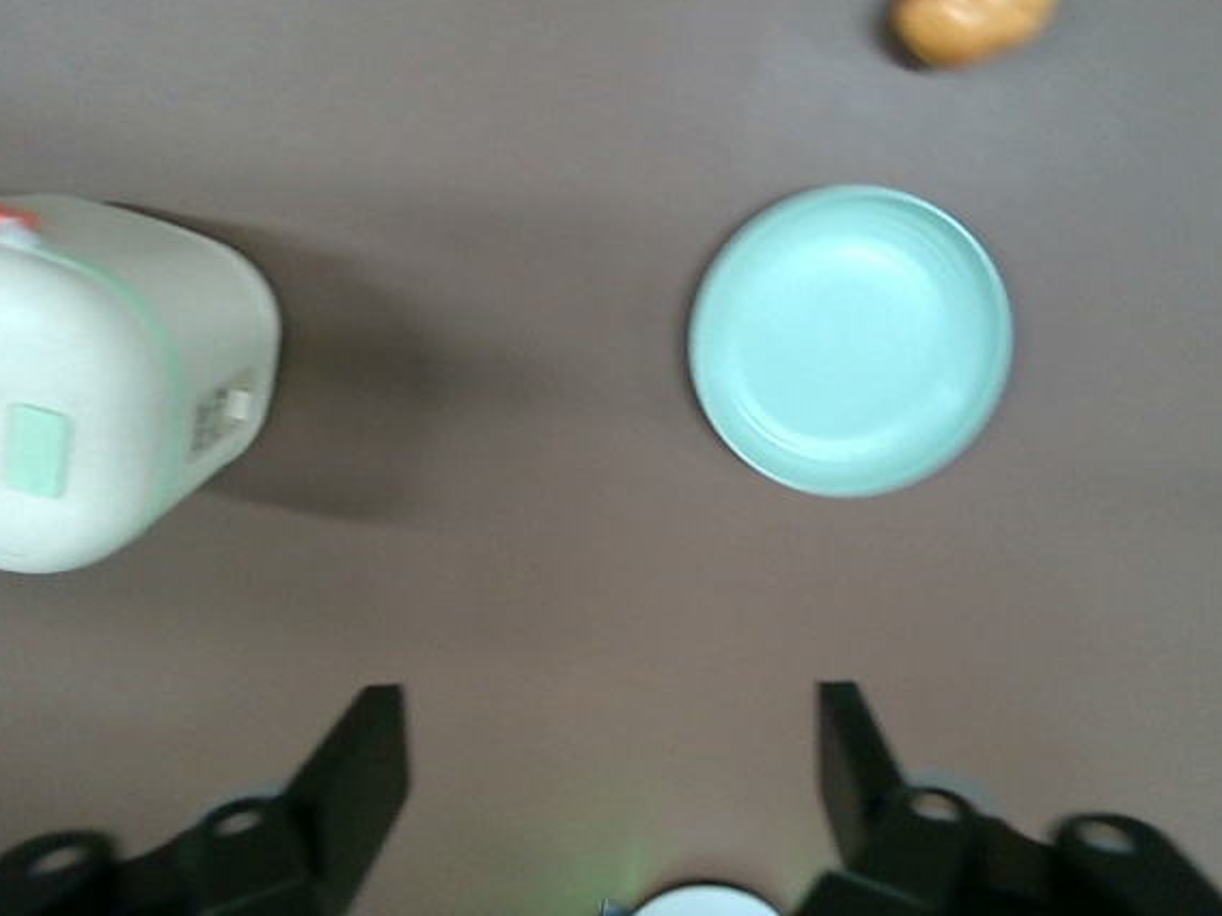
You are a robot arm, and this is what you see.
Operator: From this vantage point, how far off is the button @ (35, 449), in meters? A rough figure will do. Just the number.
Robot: 0.38
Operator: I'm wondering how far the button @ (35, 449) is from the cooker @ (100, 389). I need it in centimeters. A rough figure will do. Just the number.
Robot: 4
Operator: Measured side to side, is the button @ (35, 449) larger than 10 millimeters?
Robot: yes
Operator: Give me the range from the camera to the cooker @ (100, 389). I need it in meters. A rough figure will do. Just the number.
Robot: 0.38
